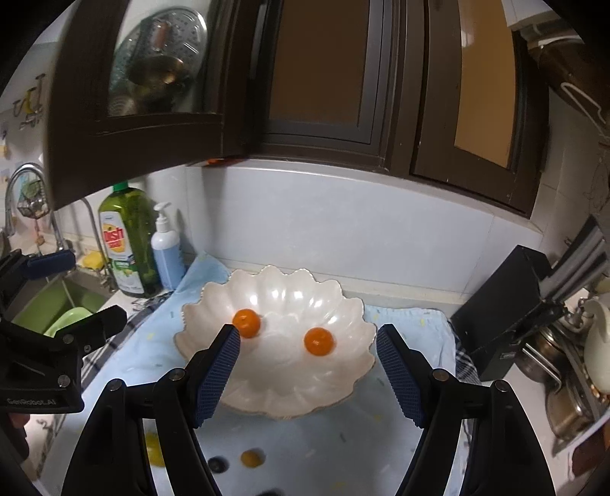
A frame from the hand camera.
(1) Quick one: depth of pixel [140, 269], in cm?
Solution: From where the picture was taken, pixel [140, 269] is about 37.1 centimetres away.
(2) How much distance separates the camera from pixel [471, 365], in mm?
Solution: The depth of pixel [471, 365] is 312 millimetres.
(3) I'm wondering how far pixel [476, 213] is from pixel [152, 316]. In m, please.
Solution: The segment joining pixel [152, 316] and pixel [476, 213] has a length of 0.621 metres.
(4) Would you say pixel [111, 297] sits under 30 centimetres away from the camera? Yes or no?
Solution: No
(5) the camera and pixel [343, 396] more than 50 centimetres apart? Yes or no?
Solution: No
